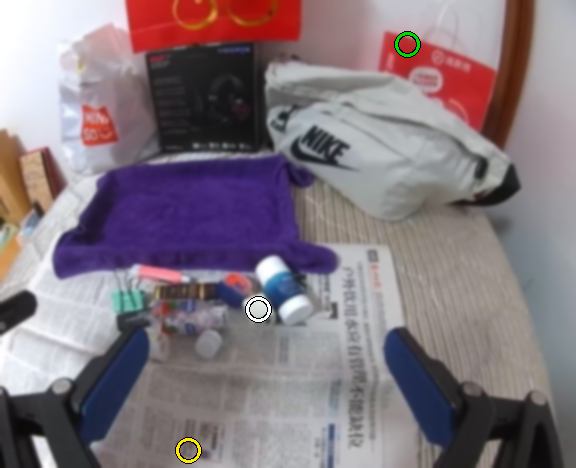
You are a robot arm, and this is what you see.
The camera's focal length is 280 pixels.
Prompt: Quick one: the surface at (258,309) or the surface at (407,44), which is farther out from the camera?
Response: surface at (407,44)

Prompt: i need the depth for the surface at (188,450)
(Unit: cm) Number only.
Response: 18.3

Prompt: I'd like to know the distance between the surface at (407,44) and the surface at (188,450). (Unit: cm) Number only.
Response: 63.9

